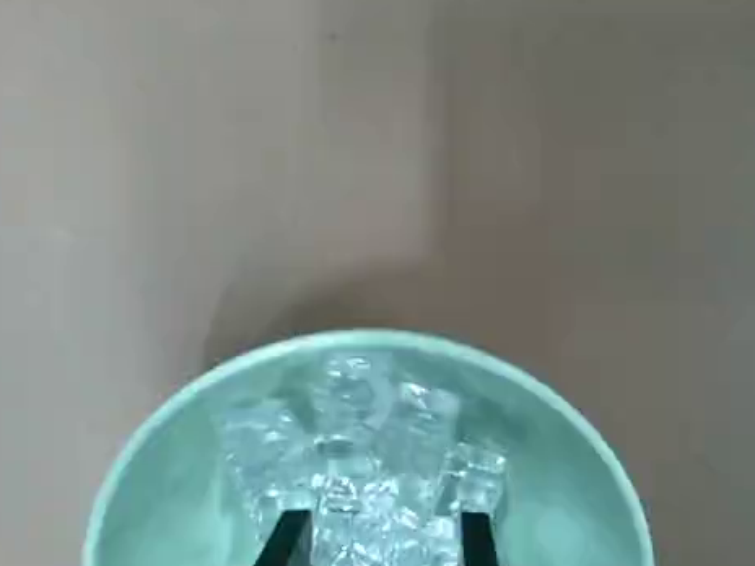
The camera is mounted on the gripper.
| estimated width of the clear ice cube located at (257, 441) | 24 mm |
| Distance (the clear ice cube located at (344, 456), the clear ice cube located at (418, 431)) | 23 mm |
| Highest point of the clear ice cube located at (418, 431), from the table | 16 mm |
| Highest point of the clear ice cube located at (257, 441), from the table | 18 mm |
